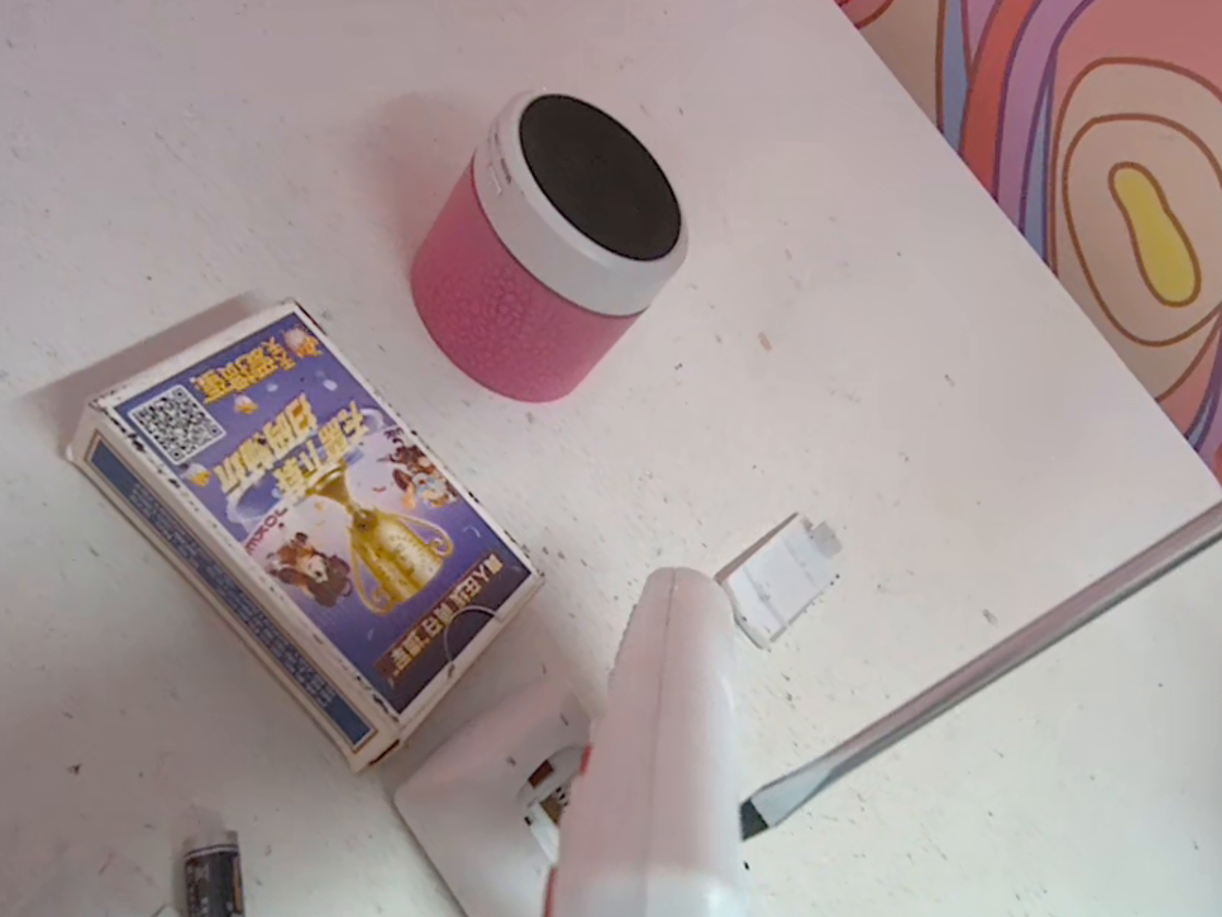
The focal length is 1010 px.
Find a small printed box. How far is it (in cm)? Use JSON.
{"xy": [256, 459], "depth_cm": 21.7}
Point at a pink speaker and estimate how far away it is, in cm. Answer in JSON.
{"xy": [556, 245], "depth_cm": 25.7}
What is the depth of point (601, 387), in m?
0.325
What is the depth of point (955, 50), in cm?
65.7
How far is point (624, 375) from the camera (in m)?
0.335
